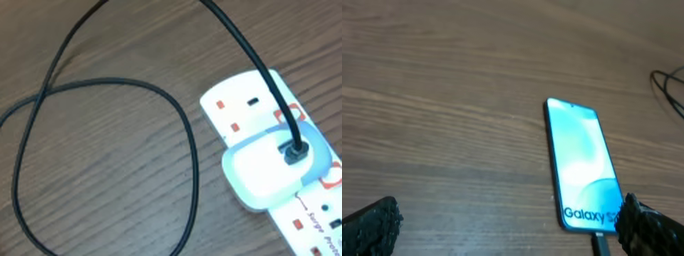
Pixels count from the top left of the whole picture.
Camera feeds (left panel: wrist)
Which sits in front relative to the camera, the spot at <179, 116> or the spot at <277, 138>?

The spot at <277, 138>

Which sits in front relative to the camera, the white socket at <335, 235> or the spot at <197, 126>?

The white socket at <335, 235>

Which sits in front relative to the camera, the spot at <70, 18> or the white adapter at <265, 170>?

The white adapter at <265, 170>

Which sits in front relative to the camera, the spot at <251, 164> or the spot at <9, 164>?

The spot at <251, 164>

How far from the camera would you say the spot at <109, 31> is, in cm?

43.9 centimeters

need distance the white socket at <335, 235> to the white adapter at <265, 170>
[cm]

7.1 centimeters

